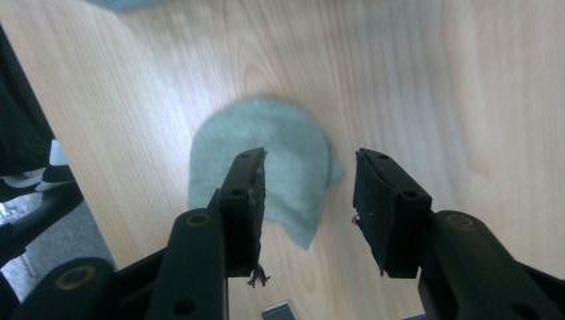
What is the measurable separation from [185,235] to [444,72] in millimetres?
173

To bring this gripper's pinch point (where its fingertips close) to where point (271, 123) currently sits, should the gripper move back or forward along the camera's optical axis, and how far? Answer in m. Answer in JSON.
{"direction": "forward", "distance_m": 0.040}

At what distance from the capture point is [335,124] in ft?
0.58

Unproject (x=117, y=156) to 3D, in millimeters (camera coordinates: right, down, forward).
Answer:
(-100, -2, 177)

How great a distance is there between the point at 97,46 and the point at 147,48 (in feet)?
0.09

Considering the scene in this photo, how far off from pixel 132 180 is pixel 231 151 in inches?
2.79

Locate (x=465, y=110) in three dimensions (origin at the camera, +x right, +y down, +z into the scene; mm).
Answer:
(113, -30, 177)

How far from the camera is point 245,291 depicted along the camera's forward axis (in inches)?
7.97

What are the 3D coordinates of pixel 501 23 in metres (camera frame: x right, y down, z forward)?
(0.126, -0.078, 0.165)

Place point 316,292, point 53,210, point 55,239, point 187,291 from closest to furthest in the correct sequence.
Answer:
point 187,291 < point 316,292 < point 53,210 < point 55,239

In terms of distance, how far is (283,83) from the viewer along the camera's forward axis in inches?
6.66

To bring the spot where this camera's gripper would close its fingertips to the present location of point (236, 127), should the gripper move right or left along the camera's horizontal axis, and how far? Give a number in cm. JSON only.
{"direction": "left", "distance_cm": 3.3}

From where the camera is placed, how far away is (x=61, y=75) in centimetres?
16.4

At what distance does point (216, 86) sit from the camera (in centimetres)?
16.8

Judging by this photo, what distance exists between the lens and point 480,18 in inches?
6.46

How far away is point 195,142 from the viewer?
0.16 m

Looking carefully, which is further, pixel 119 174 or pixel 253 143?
pixel 119 174

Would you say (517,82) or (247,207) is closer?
(247,207)

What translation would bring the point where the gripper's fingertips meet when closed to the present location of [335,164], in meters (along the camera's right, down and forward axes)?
(0.024, -0.003, 0.070)

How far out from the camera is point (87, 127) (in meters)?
0.17

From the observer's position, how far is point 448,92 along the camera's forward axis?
17.4cm

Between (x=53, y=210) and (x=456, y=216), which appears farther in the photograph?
(x=53, y=210)

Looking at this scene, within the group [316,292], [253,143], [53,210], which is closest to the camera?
[253,143]

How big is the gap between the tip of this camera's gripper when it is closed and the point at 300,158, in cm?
4.9

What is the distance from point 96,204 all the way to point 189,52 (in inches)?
4.44

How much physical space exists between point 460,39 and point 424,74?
0.089ft

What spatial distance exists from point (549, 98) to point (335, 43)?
13.7cm
